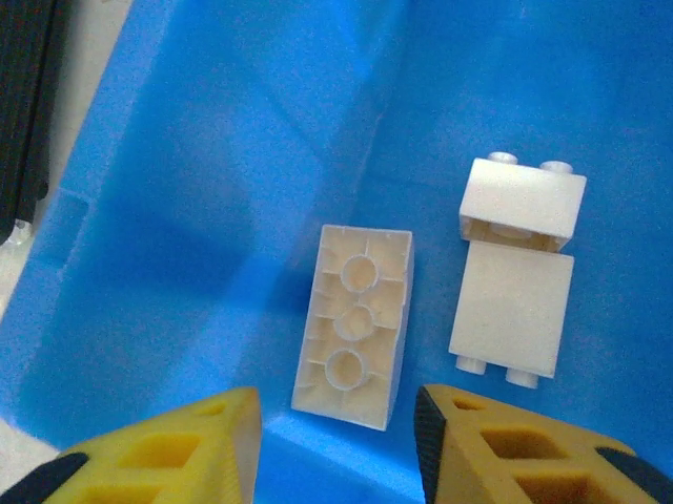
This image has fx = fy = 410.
From the viewpoint of this photo, pixel (500, 221) is 4.8 inches away.
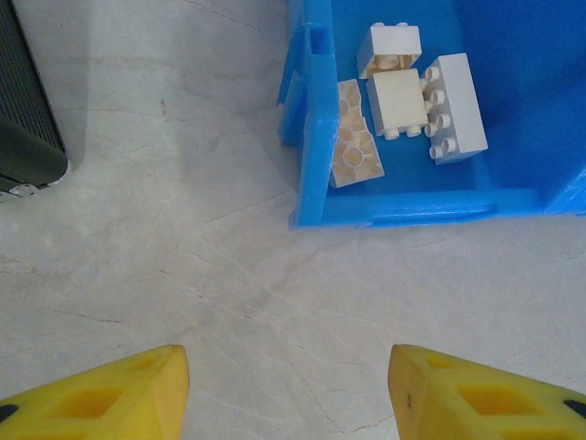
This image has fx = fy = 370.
From the viewpoint of this photo, pixel (17, 272) is 8.7 inches away.
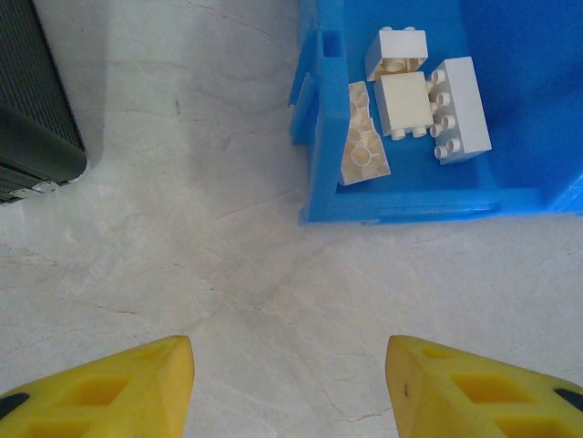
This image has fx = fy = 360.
From the viewpoint of this photo, pixel (188, 234) is 9.4 inches away.
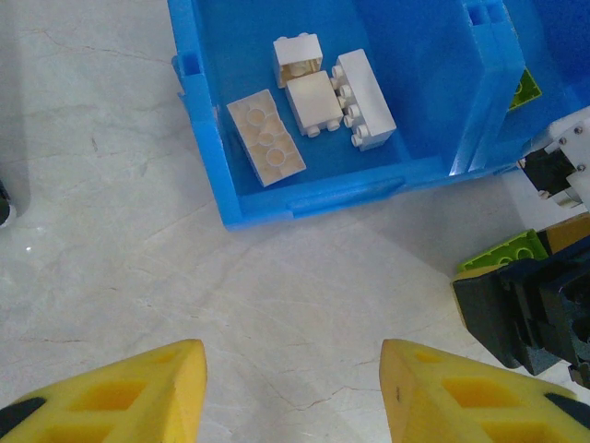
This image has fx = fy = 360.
From the viewpoint of this photo, pixel (193, 168) is 10.6 inches away.
